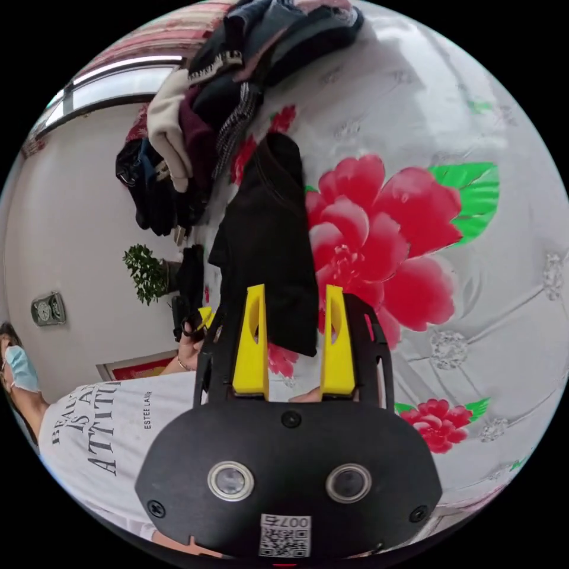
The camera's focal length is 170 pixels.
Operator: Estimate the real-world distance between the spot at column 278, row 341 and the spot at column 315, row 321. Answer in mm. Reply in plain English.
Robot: distance from the spot at column 278, row 341 to the spot at column 315, row 321 is roughly 84 mm
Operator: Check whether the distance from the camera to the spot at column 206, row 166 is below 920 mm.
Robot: yep
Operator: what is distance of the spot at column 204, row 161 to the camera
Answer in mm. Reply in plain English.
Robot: As far as I can tell, the spot at column 204, row 161 is 348 mm from the camera.
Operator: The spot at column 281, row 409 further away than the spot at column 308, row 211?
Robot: nope
